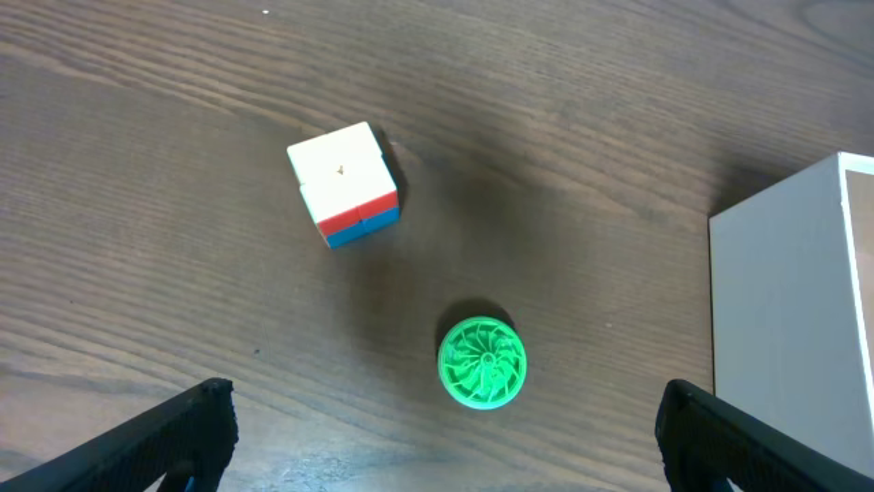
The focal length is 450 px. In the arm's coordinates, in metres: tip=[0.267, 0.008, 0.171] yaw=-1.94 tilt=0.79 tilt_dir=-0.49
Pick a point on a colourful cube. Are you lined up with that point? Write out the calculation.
Colourful cube: pixel (344, 176)
Spot straight below the gripper: (401, 399)
Offset right in the image: about -0.038 m
Offset up in the image: about 0.117 m
Image right, in the arm's axes = (cos(yaw), sin(yaw)) = (cos(-1.94), sin(-1.94)) = (-0.361, -0.933)
Image up, in the arm's axes = (-sin(yaw), cos(yaw)) = (0.933, -0.361)
Move = offset right * image right + offset up * image up = -0.038 * (-0.361, -0.933) + 0.117 * (0.933, -0.361) = (0.123, -0.007) m
Goal = tip + move = (0.267, 0.008) + (0.123, -0.007) = (0.390, 0.001) m
Length of the move = sqrt(0.123^2 + (-0.007)^2) = 0.123 m
Lined up (within 0.02 m)? 0.123 >= 0.02, so no
